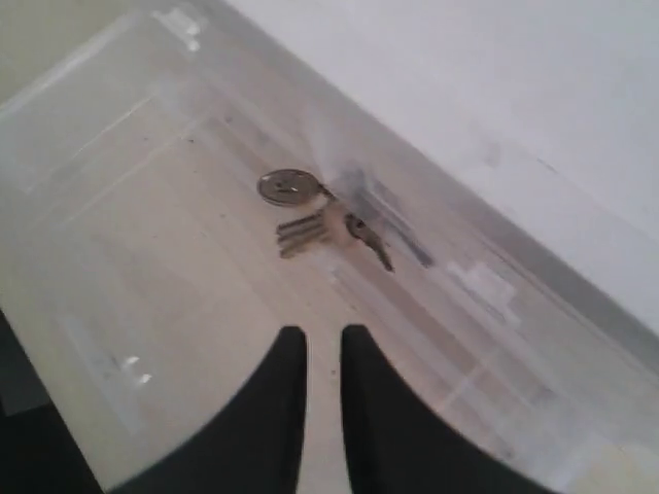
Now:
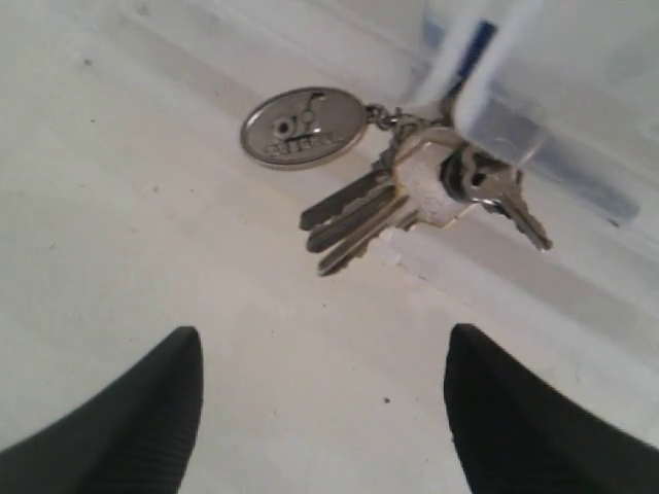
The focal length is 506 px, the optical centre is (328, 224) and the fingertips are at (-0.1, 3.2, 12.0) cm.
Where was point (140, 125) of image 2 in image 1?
[216, 178]
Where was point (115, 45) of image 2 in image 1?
[210, 135]
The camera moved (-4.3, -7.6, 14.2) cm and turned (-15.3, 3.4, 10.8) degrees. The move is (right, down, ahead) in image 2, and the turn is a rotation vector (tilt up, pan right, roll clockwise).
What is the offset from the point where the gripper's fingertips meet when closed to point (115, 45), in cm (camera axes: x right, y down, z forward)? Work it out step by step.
Same point in image 1: (210, 135)
Lens distortion: small
Without the rotation = (210, 135) rotated by (15.3, -3.4, -10.8) degrees = (137, 13)
Parallax in y = 13 - 45 = -32 px
Pixels from centre = 13 - 224 = -211 px
Depth = (focal length × move down - pixels from centre × move ahead) / parallax = (506 × (-7.6) - (-211) × 14.2) / (-32) = (-3845.6 - (-2996.2)) / (-32) = -849.4 / (-32) = 26.5 cm
Right of the camera ≈ -11.0 cm
Down from the camera ≈ -9.3 cm
From the fingertips = (right, down, depth) - fingertips = (-11.0, -9.3, 26.5) - (-0.1, 3.2, 12.0) = (-10.9, -12.5, 14.5) cm
If I closed now, would that point be between the fingertips? no
